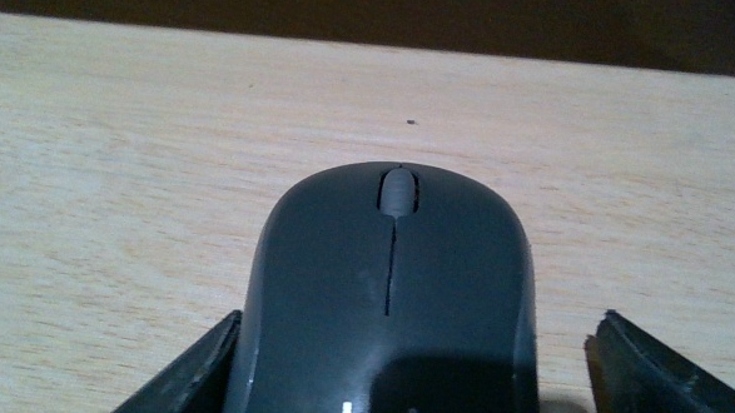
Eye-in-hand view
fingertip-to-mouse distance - 2 centimetres.
